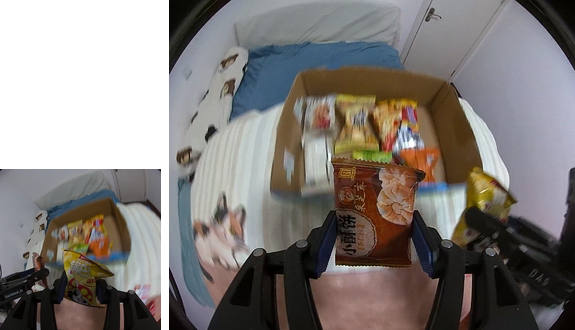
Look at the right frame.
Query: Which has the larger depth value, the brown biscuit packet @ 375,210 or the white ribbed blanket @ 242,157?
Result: It would be the white ribbed blanket.
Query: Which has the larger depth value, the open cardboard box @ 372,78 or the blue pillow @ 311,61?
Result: It would be the blue pillow.
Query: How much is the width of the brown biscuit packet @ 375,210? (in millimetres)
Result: Something like 51 millimetres.
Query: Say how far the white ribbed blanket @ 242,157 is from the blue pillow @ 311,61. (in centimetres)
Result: 125.2 centimetres or so.
